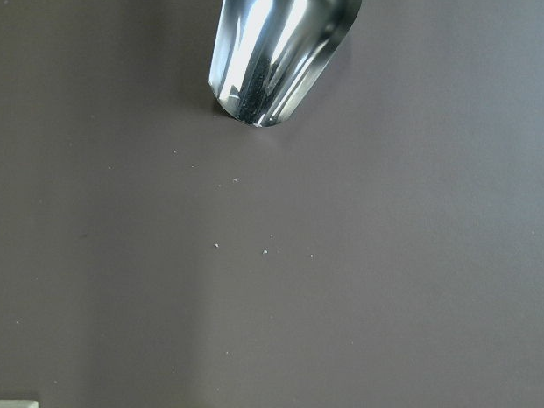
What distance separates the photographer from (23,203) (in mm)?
325

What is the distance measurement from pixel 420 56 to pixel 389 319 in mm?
217

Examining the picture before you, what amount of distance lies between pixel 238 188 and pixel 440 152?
167 millimetres

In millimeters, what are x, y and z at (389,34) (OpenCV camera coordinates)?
(96, -138, 330)

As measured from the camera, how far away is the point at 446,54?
0.33 metres

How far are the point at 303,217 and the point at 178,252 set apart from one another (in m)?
0.11

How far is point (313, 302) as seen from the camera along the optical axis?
331mm

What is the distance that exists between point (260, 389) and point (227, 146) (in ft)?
0.66

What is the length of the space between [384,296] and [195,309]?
154mm

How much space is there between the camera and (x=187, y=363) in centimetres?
32.9

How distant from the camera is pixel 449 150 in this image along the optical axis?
1.091 feet

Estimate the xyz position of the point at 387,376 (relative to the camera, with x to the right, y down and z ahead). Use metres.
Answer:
(0.095, 0.141, 0.333)

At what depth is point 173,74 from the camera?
1.072ft

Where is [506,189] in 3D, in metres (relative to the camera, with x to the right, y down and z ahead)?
(0.193, -0.012, 0.334)

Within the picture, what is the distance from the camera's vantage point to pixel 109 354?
32.8 cm

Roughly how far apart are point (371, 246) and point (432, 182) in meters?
0.07

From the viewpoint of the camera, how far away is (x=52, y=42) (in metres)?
0.32

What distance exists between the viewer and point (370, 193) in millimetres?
331
